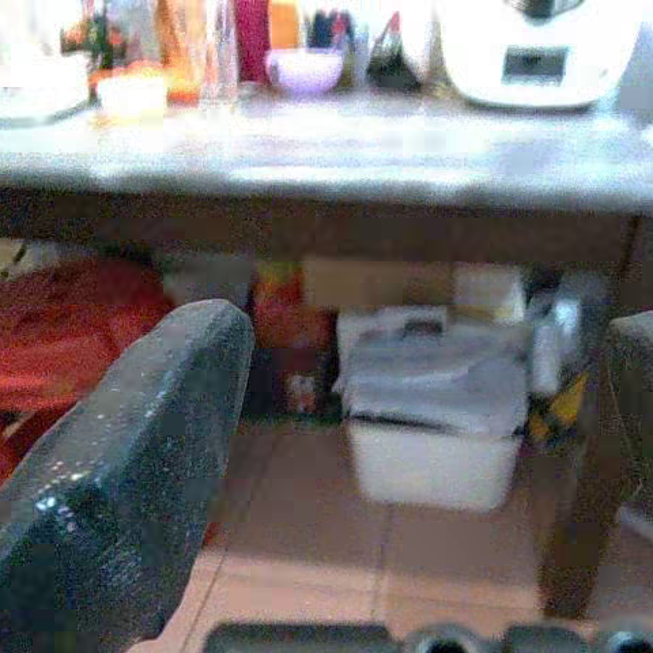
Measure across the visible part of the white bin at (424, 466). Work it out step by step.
True span ≈ 28.8 cm
Endpoints: (354, 459), (511, 475)
Apparent span = sqrt((511 - 354)^2 + (475 - 459)^2) = 158 px
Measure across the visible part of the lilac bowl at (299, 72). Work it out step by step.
True span ≈ 12.5 cm
Endpoints: (267, 72), (342, 72)
Apparent span = 342 - 267 = 75 px
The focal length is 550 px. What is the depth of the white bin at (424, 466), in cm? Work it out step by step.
Depth = focal length * true span / apparent span = 550 * 28.8 / 158 = 100.3 cm
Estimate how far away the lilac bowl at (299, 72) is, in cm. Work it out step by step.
Depth = focal length * true span / apparent span = 550 * 12.5 / 75 = 91.7 cm
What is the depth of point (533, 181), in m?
0.512
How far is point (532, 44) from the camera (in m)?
0.817
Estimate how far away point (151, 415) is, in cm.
6.5
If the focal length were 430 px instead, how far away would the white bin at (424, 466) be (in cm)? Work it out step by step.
Depth = focal length * true span / apparent span = 430 * 28.8 / 158 = 78.4 cm
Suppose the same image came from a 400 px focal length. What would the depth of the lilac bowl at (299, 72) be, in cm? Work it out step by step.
Depth = focal length * true span / apparent span = 400 * 12.5 / 75 = 66.7 cm
